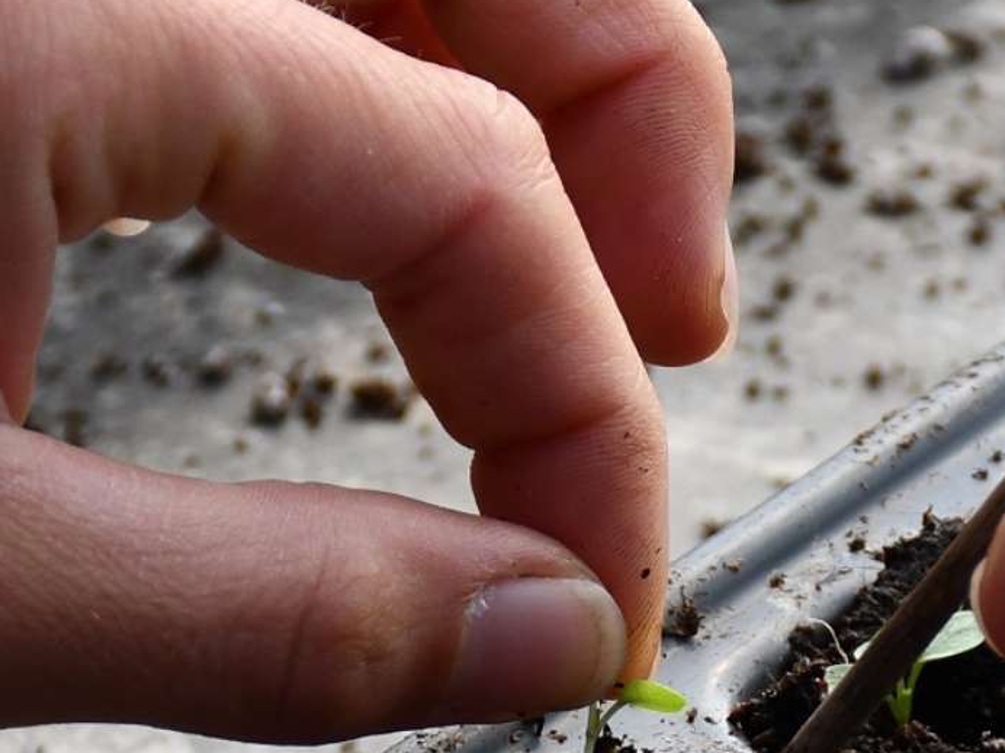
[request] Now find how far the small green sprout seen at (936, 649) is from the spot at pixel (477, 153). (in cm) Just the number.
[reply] 7.3
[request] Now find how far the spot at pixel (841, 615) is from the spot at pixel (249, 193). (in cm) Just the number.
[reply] 9.4
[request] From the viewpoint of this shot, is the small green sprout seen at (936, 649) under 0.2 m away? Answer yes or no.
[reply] No.
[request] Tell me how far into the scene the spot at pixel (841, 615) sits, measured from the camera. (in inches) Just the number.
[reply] 12.7
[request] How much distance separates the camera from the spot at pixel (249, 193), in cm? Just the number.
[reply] 25.9
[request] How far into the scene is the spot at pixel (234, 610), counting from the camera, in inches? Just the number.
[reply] 9.7
